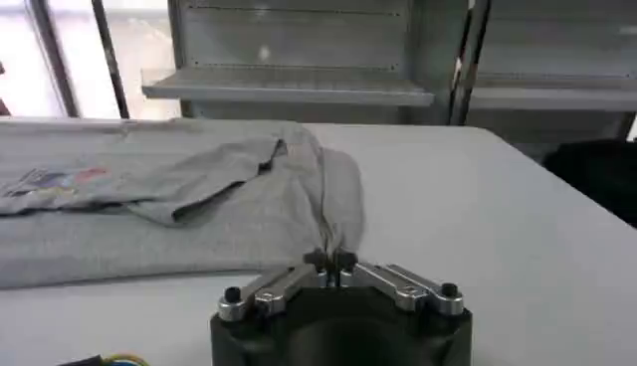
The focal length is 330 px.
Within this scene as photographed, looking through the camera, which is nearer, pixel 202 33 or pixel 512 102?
pixel 512 102

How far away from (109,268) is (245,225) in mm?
96

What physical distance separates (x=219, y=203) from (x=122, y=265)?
0.310 ft

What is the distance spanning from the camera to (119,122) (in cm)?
47.7

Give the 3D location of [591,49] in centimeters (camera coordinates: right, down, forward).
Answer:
(107.7, -56.0, 130.4)

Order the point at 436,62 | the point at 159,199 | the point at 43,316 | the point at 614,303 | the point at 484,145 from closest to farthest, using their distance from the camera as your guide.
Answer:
1. the point at 43,316
2. the point at 614,303
3. the point at 159,199
4. the point at 484,145
5. the point at 436,62

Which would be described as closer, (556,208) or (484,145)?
(556,208)

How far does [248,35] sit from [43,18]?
0.989 metres

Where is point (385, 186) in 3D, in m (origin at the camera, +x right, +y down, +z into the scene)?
(0.065, -0.003, 0.340)

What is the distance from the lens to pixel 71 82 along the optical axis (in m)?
1.592

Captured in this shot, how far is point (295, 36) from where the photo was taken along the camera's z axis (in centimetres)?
127.8

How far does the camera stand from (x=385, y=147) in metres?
0.438

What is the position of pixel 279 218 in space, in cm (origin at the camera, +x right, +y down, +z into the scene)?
(-3.6, 2.4, 27.4)

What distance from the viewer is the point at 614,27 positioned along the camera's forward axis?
1.267 metres

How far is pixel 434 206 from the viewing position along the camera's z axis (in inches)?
12.09

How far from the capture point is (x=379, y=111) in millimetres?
1356

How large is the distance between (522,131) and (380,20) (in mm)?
793

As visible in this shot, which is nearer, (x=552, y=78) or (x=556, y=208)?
(x=556, y=208)

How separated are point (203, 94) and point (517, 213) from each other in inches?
37.14

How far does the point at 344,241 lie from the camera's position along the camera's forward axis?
252 mm

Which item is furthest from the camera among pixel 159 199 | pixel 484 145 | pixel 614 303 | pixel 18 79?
pixel 18 79

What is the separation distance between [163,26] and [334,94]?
0.804m

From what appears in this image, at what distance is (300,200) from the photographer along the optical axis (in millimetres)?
290
